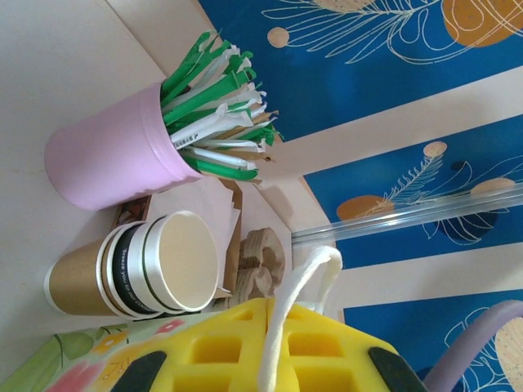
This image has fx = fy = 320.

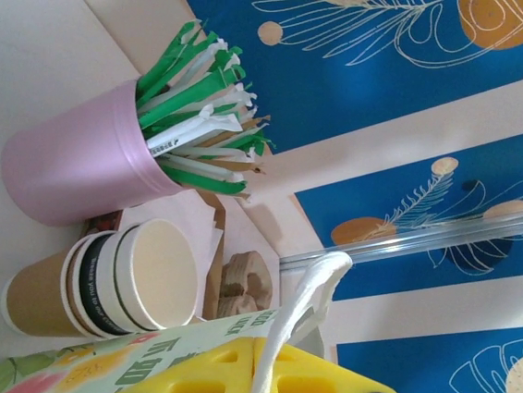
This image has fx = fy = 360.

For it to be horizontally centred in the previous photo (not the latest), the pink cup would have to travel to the right.
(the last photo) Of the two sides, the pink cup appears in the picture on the left.
